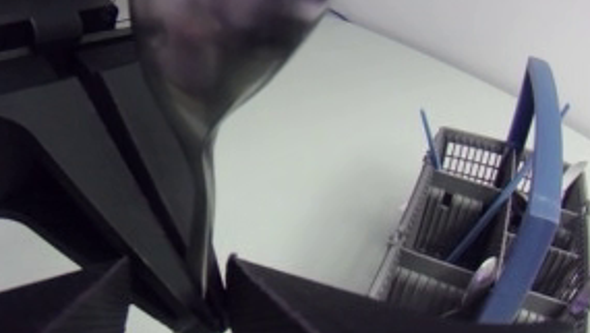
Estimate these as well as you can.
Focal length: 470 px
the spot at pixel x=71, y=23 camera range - 12 cm
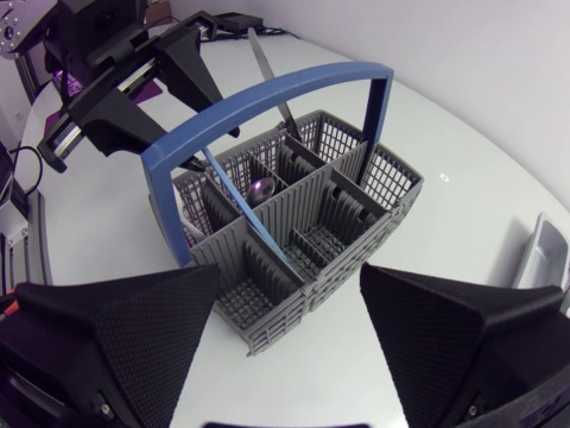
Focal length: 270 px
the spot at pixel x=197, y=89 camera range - 15 cm
